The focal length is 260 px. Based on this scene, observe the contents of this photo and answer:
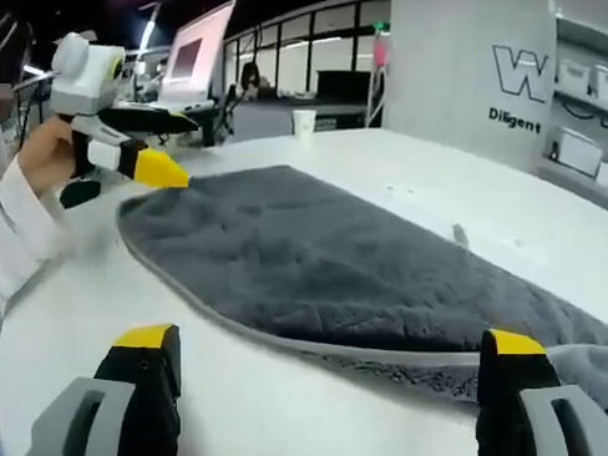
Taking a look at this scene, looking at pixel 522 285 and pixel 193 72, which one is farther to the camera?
pixel 193 72

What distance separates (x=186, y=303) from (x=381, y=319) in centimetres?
15.2

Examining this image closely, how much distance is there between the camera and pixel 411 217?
0.339 metres

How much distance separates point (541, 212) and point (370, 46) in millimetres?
3730

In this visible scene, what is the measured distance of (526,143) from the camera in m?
1.648

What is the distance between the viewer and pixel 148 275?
222mm

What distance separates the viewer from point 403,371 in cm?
13.4

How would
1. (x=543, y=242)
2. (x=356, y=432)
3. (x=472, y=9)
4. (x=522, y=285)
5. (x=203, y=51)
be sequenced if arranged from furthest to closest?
1. (x=472, y=9)
2. (x=203, y=51)
3. (x=543, y=242)
4. (x=522, y=285)
5. (x=356, y=432)

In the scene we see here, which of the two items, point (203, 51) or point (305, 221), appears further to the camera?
point (203, 51)

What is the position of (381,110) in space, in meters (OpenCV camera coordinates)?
(0.823, -1.256, 2.539)

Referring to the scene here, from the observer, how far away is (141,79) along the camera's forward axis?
4.471 metres

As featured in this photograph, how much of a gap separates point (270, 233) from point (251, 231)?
2.3cm

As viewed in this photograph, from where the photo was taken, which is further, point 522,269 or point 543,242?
point 543,242

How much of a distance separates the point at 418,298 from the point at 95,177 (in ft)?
1.967

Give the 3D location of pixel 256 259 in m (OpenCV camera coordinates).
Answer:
(-0.046, 0.031, 0.249)

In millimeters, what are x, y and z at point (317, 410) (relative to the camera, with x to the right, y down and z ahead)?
(6, 107, 128)

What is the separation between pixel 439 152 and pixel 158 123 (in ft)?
2.507

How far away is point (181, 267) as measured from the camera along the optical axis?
0.232 meters

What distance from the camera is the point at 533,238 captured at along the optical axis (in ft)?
0.936

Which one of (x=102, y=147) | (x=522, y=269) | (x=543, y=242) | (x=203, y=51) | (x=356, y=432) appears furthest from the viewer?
(x=203, y=51)

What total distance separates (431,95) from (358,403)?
2776mm

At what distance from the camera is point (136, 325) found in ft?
0.557

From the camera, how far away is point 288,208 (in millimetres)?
346
